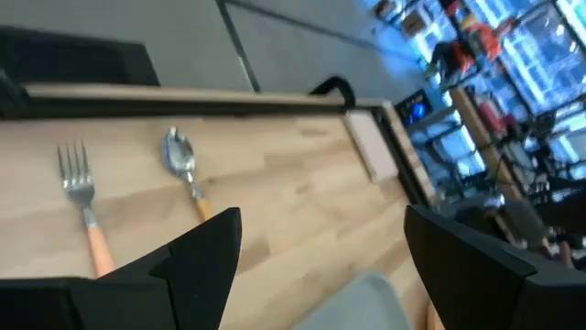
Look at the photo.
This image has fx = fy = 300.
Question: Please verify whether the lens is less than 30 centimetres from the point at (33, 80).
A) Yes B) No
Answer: B

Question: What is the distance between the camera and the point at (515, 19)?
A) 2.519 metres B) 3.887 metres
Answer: B

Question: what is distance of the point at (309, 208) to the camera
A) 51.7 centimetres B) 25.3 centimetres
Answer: A

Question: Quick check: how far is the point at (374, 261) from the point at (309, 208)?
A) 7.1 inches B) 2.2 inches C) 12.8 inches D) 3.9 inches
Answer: A

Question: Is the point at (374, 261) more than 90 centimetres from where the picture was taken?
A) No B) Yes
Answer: A

